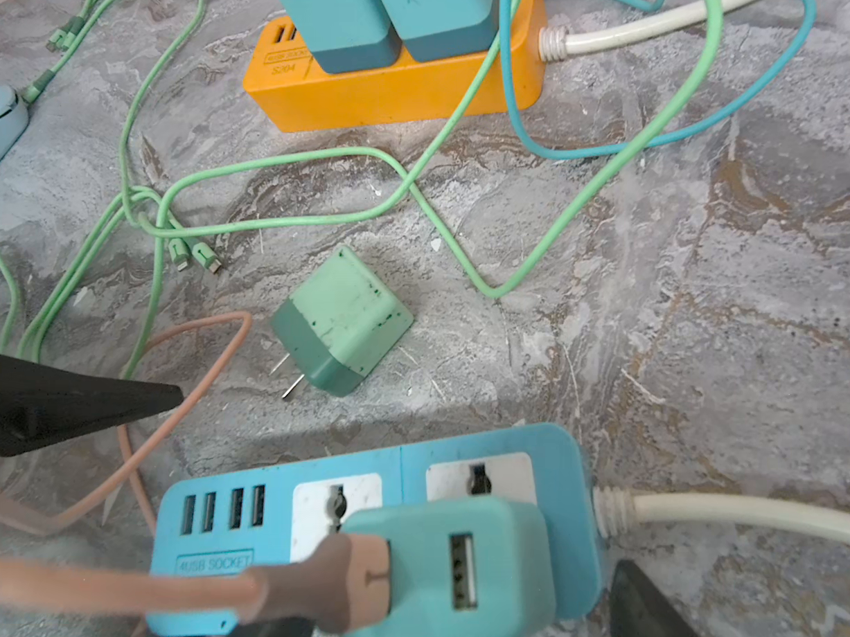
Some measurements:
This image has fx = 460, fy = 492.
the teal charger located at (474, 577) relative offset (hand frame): right 0.002 m, then up 0.003 m, then forward 0.001 m
